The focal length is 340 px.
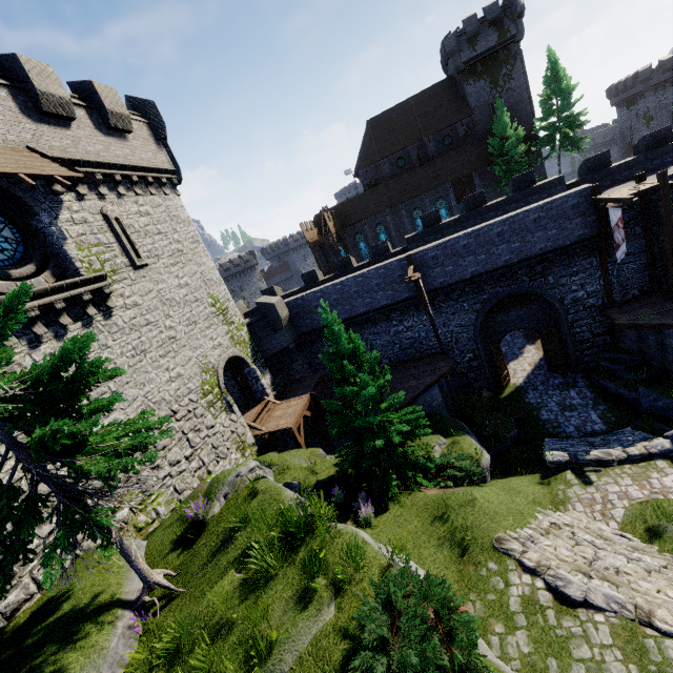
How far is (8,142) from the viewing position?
1105cm

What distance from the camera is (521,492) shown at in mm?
11969

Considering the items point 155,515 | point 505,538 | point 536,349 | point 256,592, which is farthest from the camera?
point 536,349

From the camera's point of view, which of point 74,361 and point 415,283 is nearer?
point 74,361

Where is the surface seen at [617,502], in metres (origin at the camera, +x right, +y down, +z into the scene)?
(9.08, 5.34, 10.86)

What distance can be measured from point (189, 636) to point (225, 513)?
3332mm

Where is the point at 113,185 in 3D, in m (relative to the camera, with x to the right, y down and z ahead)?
(-9.88, -6.67, 14.88)

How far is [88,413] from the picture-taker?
643cm

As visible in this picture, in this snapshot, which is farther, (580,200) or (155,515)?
(580,200)

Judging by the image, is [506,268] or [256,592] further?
[506,268]

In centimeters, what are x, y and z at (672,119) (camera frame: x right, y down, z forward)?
(5367, -3469, 5375)

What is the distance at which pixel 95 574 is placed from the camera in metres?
8.31

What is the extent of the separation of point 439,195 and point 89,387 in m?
43.0

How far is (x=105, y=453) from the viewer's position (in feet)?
22.8

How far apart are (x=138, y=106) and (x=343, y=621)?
74.9 feet

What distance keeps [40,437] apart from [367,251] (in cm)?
4308

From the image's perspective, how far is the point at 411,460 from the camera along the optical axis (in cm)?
1362

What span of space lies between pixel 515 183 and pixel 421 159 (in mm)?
24967

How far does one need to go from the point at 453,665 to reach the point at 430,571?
4.18 meters

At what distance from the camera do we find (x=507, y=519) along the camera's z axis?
988 centimetres

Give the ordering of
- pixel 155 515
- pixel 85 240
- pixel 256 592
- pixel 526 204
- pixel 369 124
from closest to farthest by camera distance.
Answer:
pixel 256 592, pixel 155 515, pixel 85 240, pixel 526 204, pixel 369 124

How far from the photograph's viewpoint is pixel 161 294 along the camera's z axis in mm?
15562

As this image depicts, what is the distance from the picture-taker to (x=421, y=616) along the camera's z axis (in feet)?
17.3
